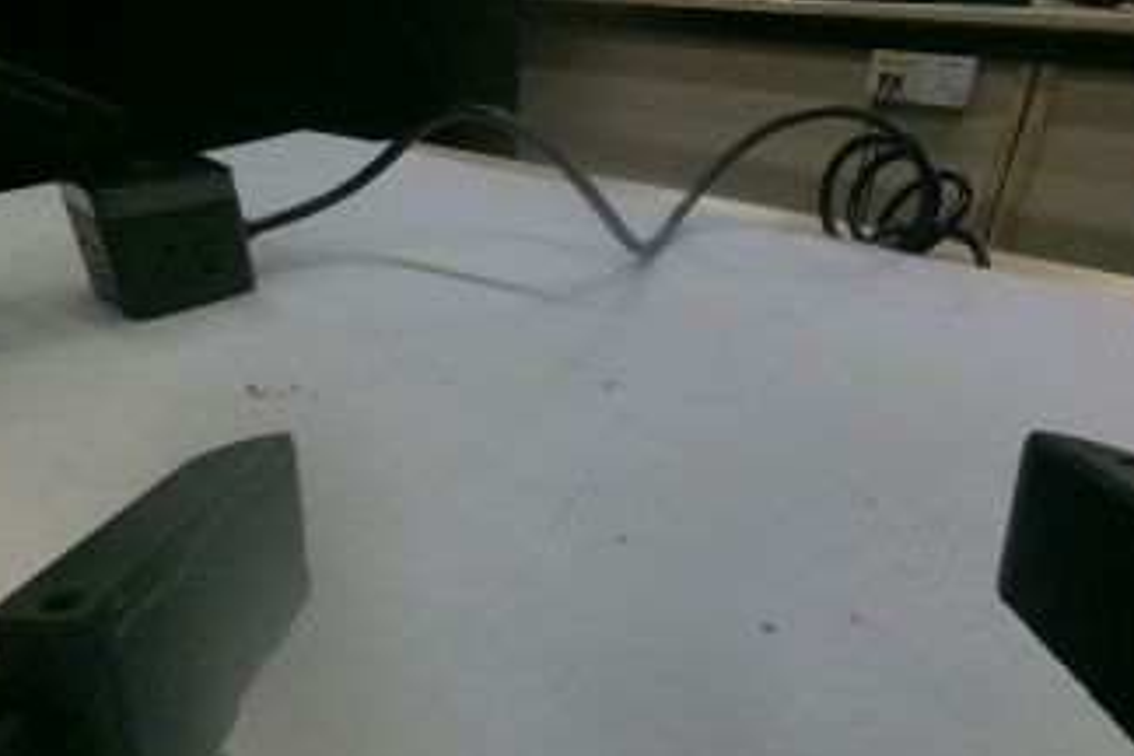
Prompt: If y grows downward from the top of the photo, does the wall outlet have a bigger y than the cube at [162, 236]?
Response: no

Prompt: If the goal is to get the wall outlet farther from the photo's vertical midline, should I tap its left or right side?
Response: left

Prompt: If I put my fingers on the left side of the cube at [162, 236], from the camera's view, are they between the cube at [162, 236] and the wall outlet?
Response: no

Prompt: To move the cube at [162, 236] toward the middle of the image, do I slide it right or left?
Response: right

